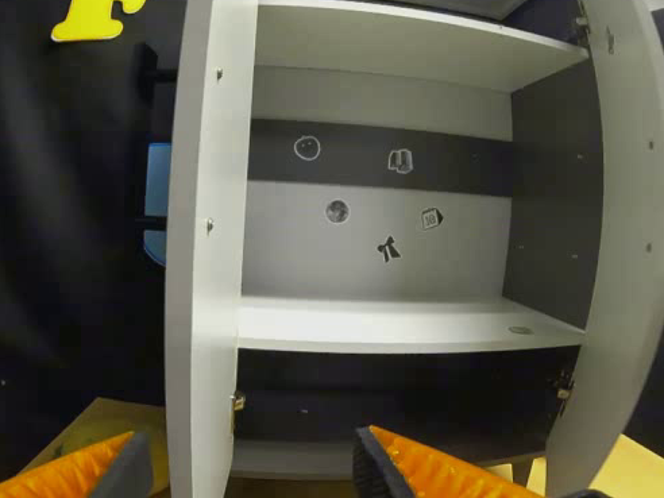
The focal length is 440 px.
Which of these two is further from the camera: the surface at (607, 190), the surface at (124, 116)?
=> surface at (124, 116)
the camera and the surface at (259, 185) less than 50 in apart?
=> Yes
does the open cabinet at (390, 188) sit further than 58 in away from the lens
=> No
Need the closer of the surface at (294, 176) and the surface at (165, 149) to the camera.
=> surface at (294, 176)
closer one? the surface at (296, 412) / the surface at (317, 185)
=> surface at (296, 412)
Please give distance of the surface at (259, 185) from the open cabinet at (390, 188). Measure in inches. Number only.
=> 9.1
